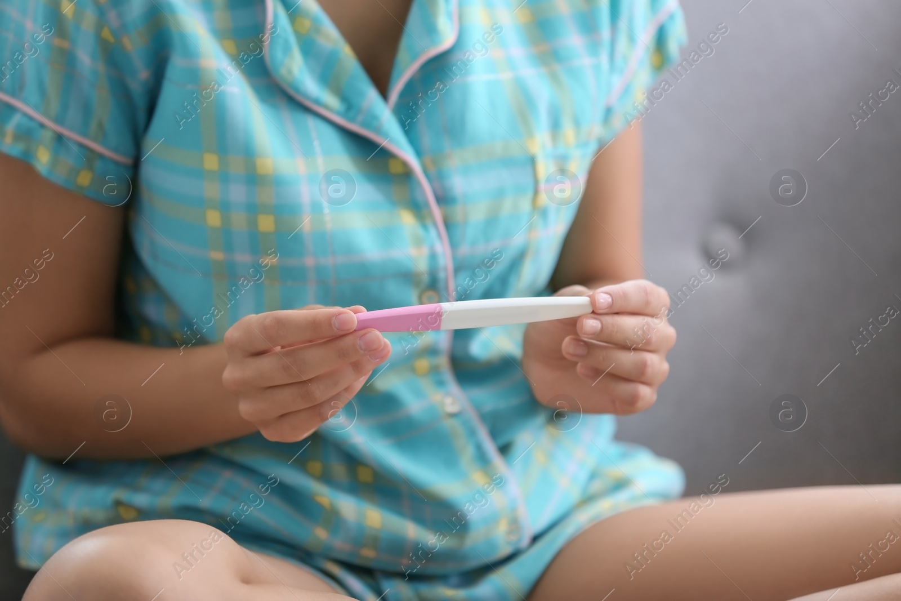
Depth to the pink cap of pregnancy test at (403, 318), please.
The camera is 538 mm from the pink cap of pregnancy test at (403, 318).
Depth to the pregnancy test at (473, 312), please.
The camera is 547 mm from the pregnancy test at (473, 312).
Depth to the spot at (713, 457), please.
The camera is 816 mm from the spot at (713, 457).
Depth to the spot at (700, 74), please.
The camera is 794 mm from the spot at (700, 74).
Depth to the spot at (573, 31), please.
The camera is 672 mm from the spot at (573, 31).
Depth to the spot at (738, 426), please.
The camera is 813 mm from the spot at (738, 426).
